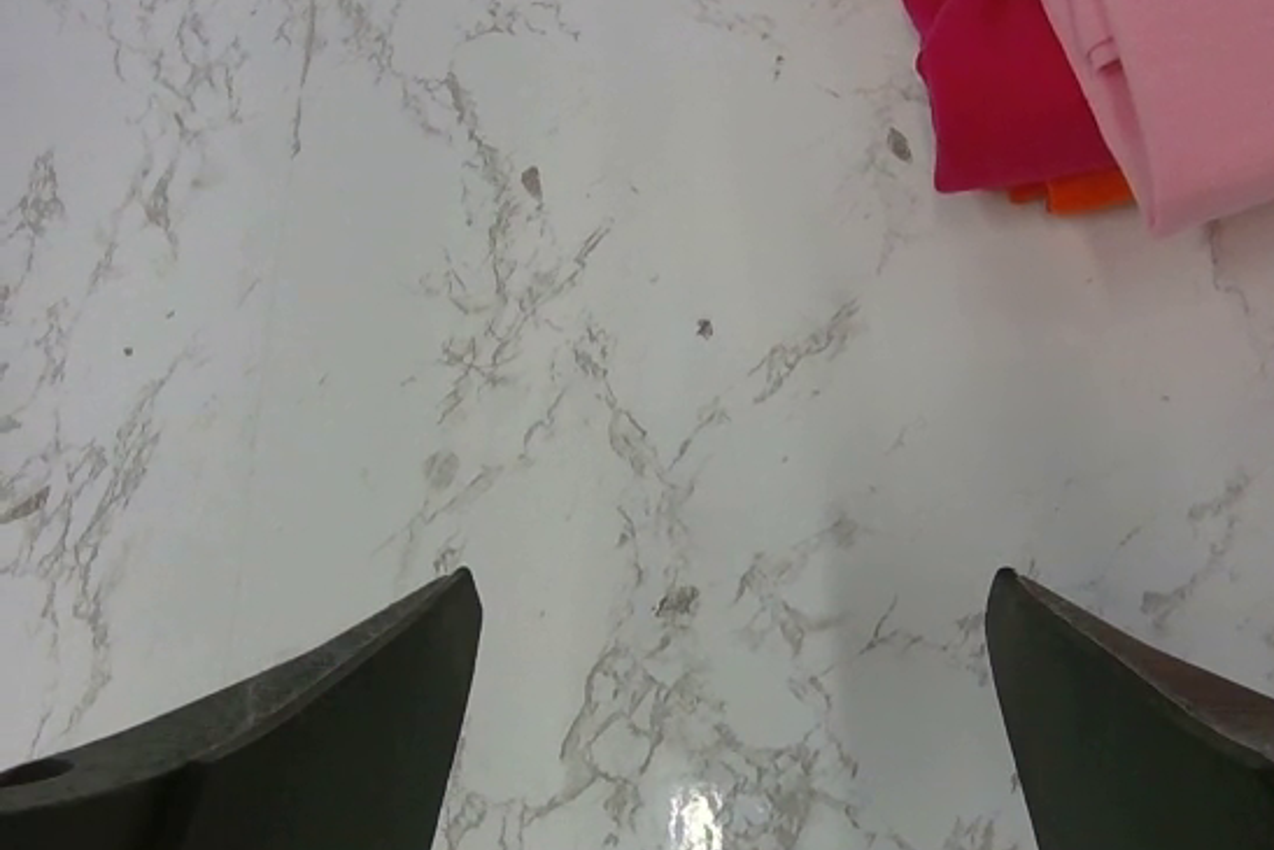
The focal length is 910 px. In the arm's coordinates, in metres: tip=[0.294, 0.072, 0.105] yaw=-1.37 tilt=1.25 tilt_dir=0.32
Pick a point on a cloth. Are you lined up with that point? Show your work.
Cloth: pixel (1011, 119)
Spot straight below the gripper: (853, 678)
Offset right in the image ~ 0.056 m
Offset up in the image ~ 0.118 m
Image right, in the arm's axes = (cos(yaw), sin(yaw)) = (cos(-1.37), sin(-1.37)) = (0.199, -0.980)
Image up, in the arm's axes = (-sin(yaw), cos(yaw)) = (0.980, 0.199)
Move = offset right * image right + offset up * image up = 0.056 * (0.199, -0.980) + 0.118 * (0.980, 0.199) = (0.127, -0.031) m
Goal = tip + move = (0.294, 0.072) + (0.127, -0.031) = (0.421, 0.041) m
Length of the move = sqrt(0.127**2 + (-0.031)**2) = 0.131 m
Lined up (within 0.02 m)? 0.131 >= 0.02, so no
